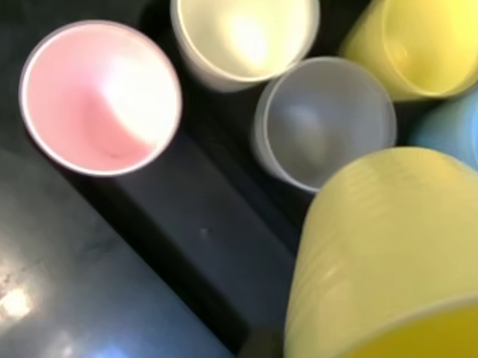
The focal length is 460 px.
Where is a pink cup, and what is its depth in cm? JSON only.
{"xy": [101, 95], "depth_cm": 24.3}
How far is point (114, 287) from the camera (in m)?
0.30
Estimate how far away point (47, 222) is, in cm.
29.1
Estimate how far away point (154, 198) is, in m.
0.31
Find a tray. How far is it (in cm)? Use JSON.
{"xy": [187, 219], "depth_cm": 31.3}
